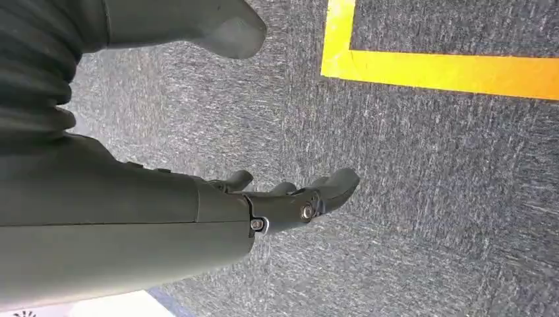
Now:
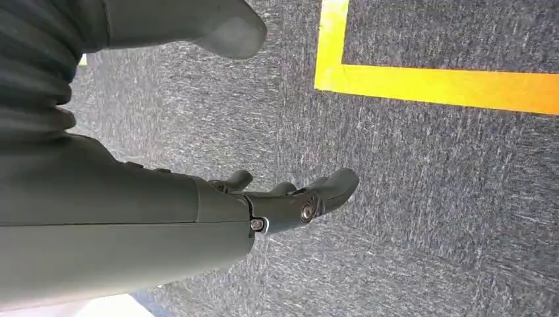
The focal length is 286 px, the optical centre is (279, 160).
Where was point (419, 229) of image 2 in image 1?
[426, 218]
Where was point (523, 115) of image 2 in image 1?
[537, 102]
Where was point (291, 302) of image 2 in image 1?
[294, 290]
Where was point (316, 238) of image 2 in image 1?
[320, 227]
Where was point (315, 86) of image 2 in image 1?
[322, 73]
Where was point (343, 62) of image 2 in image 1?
[350, 48]
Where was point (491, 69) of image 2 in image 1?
[505, 54]
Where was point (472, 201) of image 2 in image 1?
[481, 191]
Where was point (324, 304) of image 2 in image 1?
[328, 292]
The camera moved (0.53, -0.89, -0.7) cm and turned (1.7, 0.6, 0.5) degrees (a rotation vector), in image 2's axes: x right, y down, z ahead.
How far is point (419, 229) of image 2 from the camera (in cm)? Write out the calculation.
Same point in image 1: (426, 218)
Lens distortion: small
Corrected for the turn = (426, 218) rotated by (-1.7, -0.6, -0.5) degrees = (424, 225)
Disparity in x = 424 − 419 = 5 px, too small to triangulate
Estimated depth ≈ 63.5 cm
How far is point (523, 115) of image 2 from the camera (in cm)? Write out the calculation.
Same point in image 1: (537, 102)
Lens distortion: small
Corrected for the turn = (537, 102) rotated by (-1.7, -0.6, -0.5) degrees = (530, 109)
Disparity in x = 530 − 523 = 7 px, too small to triangulate
Estimated depth ≈ 49.1 cm
